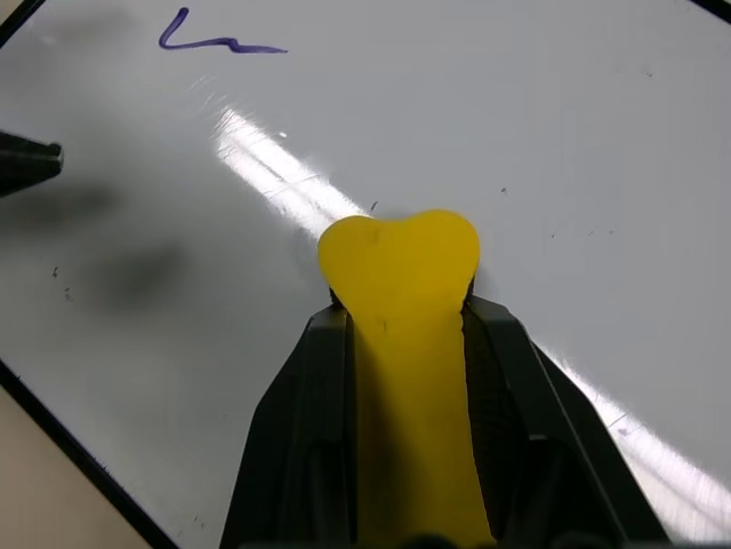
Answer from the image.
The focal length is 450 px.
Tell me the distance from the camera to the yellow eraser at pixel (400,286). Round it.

9 cm

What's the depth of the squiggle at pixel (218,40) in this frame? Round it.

13 cm

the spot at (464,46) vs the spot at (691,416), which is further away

The spot at (464,46)

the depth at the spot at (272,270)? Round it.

11 cm

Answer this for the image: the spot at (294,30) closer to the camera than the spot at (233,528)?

No

